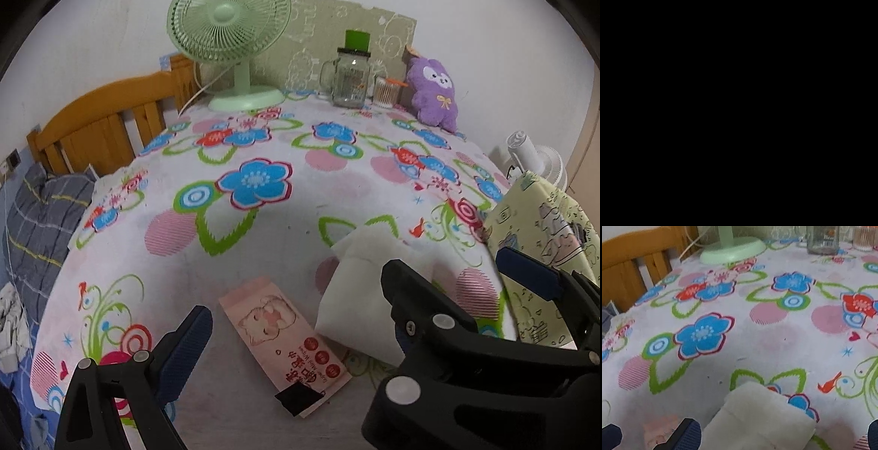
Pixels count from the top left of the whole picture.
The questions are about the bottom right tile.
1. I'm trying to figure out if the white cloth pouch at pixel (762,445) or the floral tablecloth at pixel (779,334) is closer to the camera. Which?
The white cloth pouch, it seems.
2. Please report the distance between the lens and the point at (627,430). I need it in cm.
It's about 19.7 centimetres away.
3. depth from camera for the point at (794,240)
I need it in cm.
It's about 55.5 centimetres away.
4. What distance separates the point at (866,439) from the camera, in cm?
14.0 centimetres.
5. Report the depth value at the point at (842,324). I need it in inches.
Close to 9.9 inches.
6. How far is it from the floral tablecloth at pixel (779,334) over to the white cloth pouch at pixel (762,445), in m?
About 0.147 metres, straight-line.
